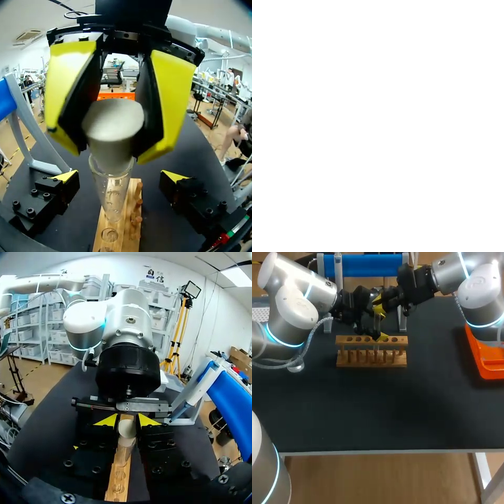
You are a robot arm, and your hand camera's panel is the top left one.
distance camera to point [206, 132] - 1.73 m
far object point [134, 171] vs point [189, 99] - point [189, 99]
farther object (point [59, 161] | point [135, 167]) - point [135, 167]
